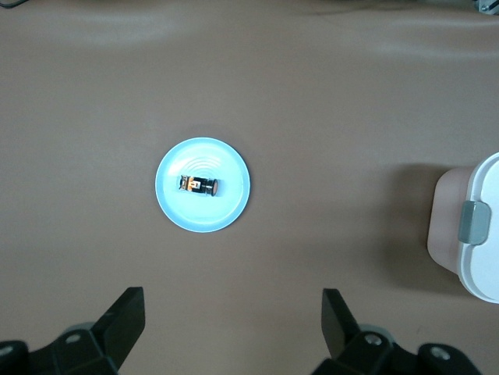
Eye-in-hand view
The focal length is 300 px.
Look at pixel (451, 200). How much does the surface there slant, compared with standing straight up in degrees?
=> 8
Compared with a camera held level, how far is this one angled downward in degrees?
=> 89
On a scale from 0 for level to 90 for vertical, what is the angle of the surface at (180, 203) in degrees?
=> 1
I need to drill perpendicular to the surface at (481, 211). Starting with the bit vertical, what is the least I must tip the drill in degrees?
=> 3
